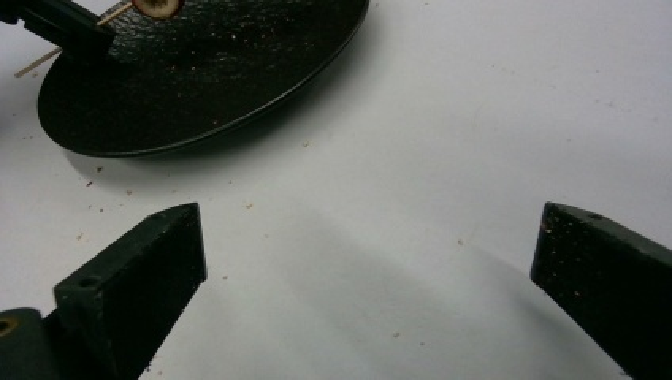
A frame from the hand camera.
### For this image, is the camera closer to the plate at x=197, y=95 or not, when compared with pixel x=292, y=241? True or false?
false

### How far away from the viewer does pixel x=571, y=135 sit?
13.6 centimeters

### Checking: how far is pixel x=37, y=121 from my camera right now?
23.2 centimeters

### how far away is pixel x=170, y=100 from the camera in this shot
19.3 centimeters

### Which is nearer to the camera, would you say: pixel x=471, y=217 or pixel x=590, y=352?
pixel x=590, y=352

